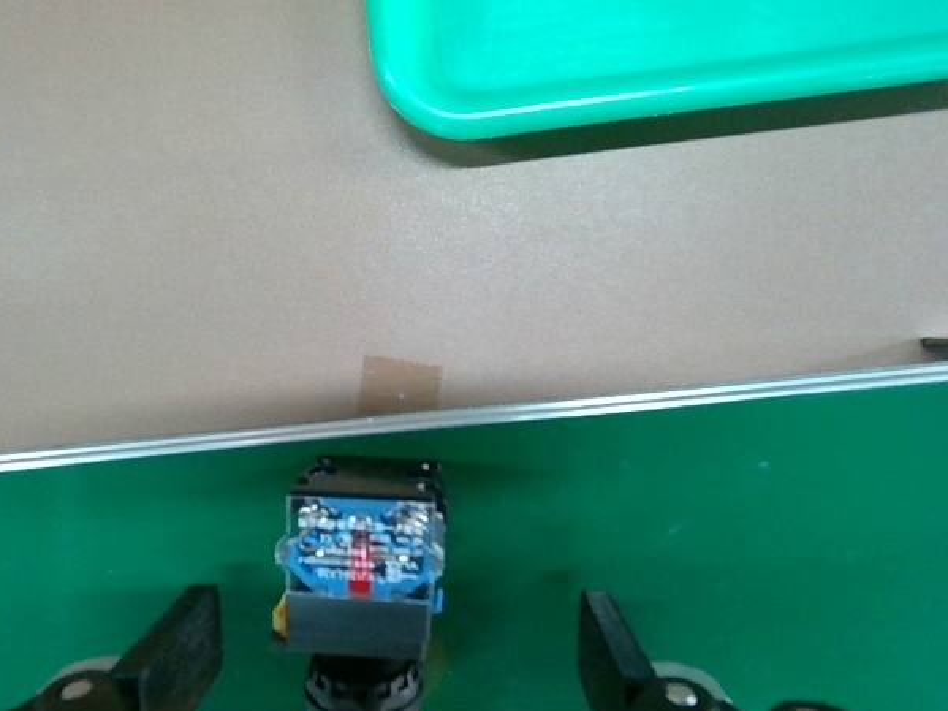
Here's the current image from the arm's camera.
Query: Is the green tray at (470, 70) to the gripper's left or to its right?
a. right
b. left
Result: a
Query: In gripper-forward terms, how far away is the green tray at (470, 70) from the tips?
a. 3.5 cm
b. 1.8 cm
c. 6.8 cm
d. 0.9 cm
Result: c
